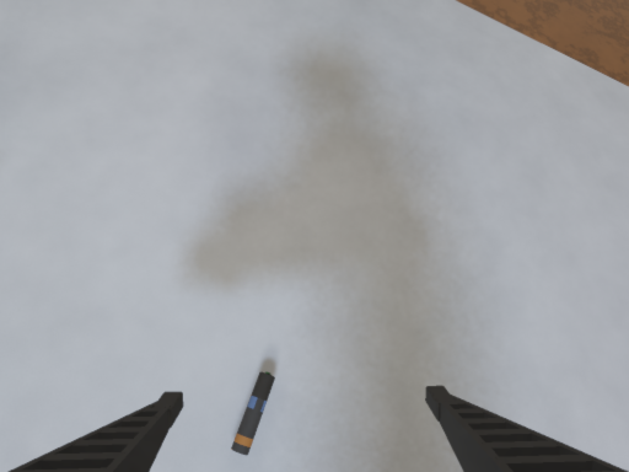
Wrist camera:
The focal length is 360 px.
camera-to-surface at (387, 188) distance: 313 millimeters
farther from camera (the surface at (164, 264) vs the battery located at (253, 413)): the surface at (164, 264)
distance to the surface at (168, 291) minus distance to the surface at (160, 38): -96 millimeters
